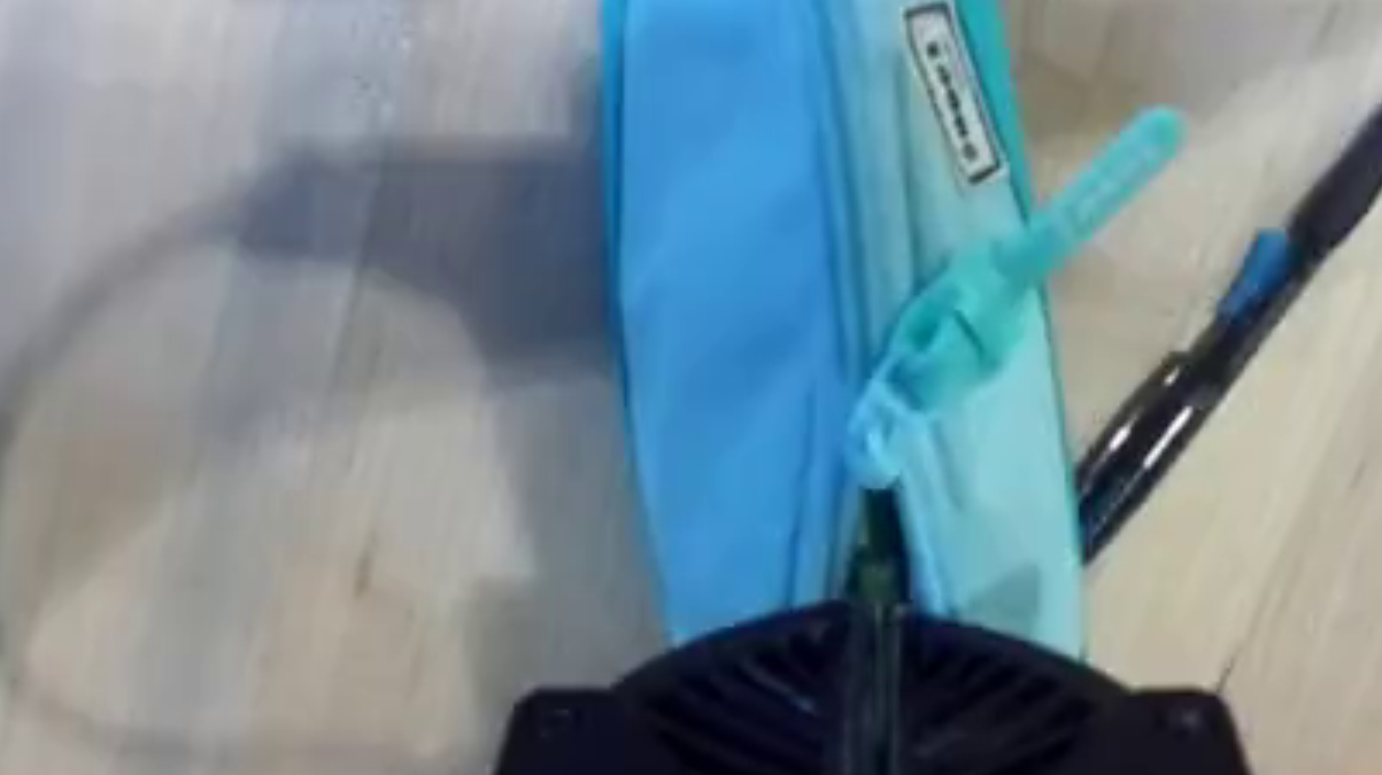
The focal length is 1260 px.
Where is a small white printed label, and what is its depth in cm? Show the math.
Pixel: (932, 25)
Edges: (922, 6), (987, 180)
Apparent span = √((987 - 922)² + (180 - 6)²) = 186 px
True span ≈ 3.1 cm
Distance = focal length · true span / apparent span = 1260 · 3.1 / 186 = 21.0 cm
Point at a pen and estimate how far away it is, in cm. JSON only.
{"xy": [1132, 456], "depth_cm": 29.7}
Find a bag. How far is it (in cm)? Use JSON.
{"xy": [832, 253], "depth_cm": 19.4}
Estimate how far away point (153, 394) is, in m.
0.26
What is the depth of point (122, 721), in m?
0.28
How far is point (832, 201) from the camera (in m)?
0.19
